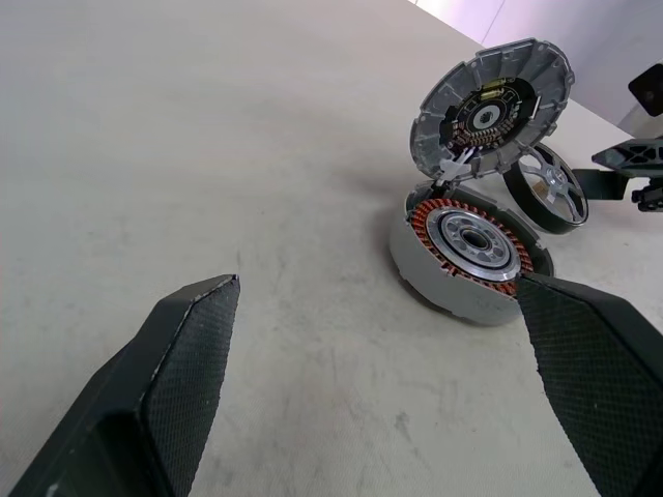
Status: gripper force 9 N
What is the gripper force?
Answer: 9 N
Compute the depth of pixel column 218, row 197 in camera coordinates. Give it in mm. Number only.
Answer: 218
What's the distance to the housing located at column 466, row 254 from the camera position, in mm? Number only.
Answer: 207
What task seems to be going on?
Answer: Handling an opened motor
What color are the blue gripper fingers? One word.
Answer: Black
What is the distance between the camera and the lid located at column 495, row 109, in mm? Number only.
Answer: 213
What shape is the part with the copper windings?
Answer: Round, like a ring
